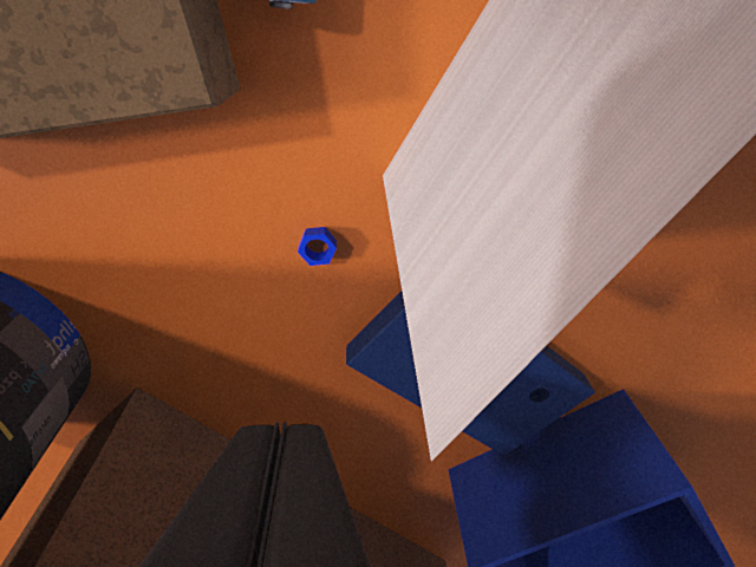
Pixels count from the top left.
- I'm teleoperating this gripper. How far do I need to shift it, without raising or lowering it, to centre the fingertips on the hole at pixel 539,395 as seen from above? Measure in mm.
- About 87 mm.
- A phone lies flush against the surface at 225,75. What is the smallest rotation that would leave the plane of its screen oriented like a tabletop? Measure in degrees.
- About 90 degrees.
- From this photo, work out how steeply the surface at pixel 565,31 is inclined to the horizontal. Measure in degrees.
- About 90 degrees.
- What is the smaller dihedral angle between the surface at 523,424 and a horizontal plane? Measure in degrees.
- About 0 degrees.
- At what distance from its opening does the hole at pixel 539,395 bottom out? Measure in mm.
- About 4 mm.
